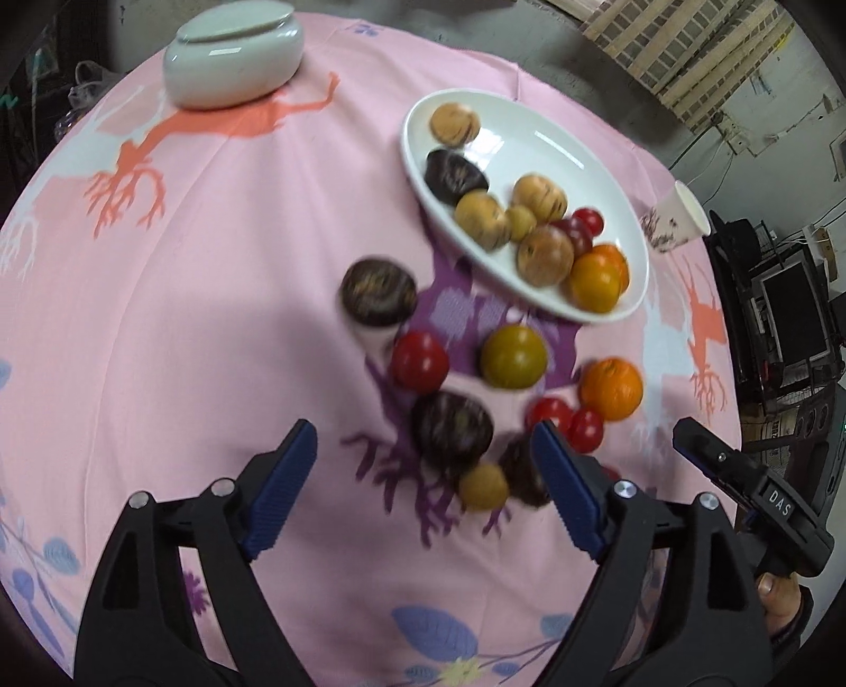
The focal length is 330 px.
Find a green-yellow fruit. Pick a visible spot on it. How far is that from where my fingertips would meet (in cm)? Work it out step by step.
Where the fingertips would meet: pixel (422, 421), depth: about 13.1 cm
Green-yellow fruit: pixel (512, 356), depth: about 17.2 cm
Ahead = object depth - fingertip depth = 17.2 - 13.1 = 4.1 cm
Right of the fingertips: about 4.9 cm
Down from the fingertips: about -2.4 cm
Distance = sqrt(ahead^2 + right^2 + down^2) = sqrt(4.1^2 + 4.9^2 + (-2.4)^2) = 6.8 cm
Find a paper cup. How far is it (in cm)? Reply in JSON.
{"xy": [682, 220], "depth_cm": 25.5}
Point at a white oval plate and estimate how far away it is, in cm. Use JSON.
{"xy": [561, 152], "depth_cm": 29.3}
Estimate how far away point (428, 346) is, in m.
0.162
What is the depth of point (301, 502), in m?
0.141
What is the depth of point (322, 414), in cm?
15.8
